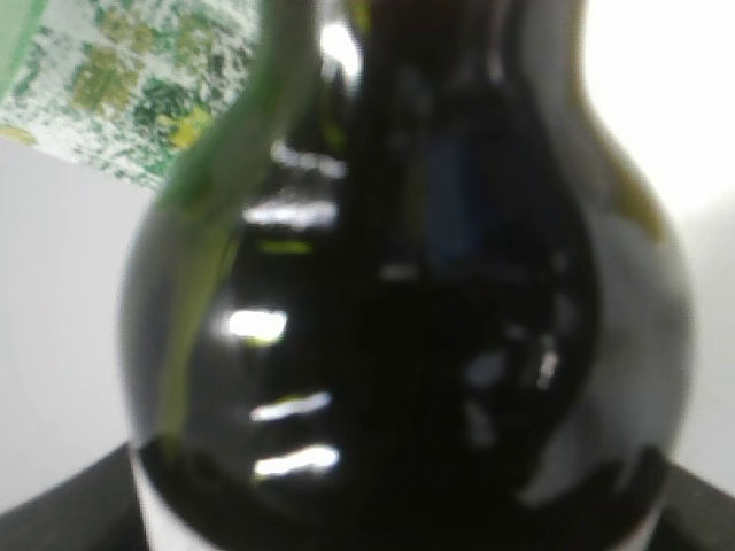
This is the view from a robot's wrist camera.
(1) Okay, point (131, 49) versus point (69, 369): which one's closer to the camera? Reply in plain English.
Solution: Point (131, 49) is in front.
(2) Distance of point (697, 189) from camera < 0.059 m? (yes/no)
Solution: No
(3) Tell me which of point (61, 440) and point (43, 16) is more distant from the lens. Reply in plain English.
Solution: Point (61, 440) is more distant.
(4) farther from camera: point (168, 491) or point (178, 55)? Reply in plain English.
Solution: I'd go with point (178, 55).
